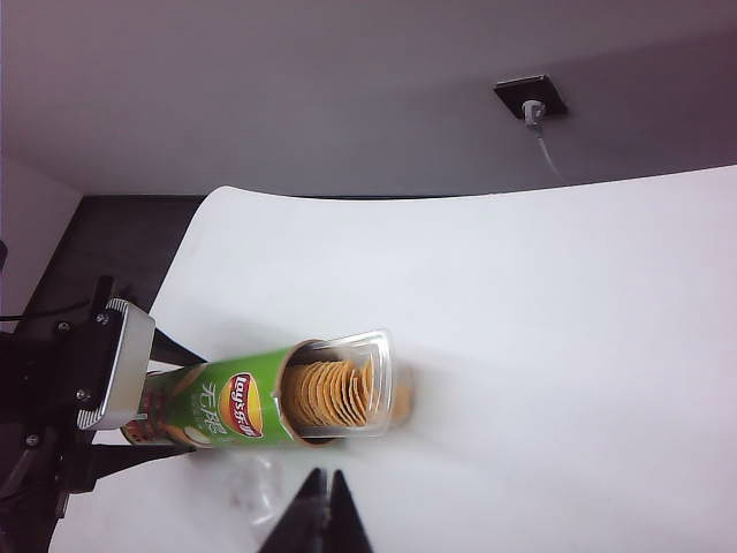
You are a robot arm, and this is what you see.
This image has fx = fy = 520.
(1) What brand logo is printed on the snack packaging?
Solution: A red and yellow Lay's logo
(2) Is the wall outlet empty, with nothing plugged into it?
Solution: No, a plug is in it.
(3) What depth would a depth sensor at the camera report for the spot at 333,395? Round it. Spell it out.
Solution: eleven inches
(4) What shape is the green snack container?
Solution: It is a long cylinder.
